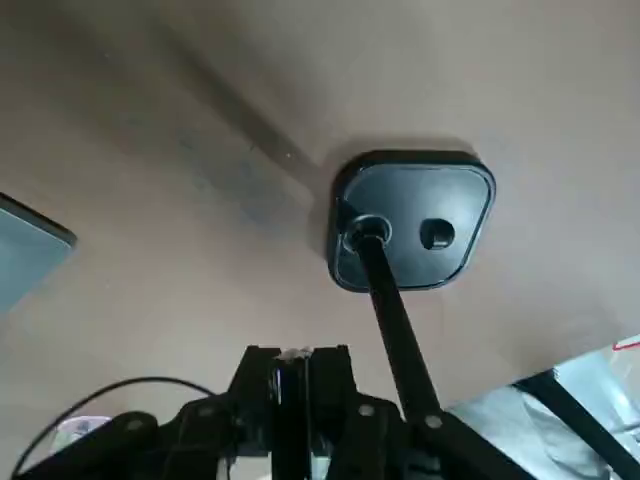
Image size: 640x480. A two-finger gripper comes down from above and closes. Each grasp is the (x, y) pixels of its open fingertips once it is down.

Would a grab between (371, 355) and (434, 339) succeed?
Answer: Yes

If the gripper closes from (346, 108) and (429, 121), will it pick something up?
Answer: No

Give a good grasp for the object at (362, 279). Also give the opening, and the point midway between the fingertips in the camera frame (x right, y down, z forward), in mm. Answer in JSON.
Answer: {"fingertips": [[353, 361], [447, 357]], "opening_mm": 57, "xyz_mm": [45, 66, 220]}

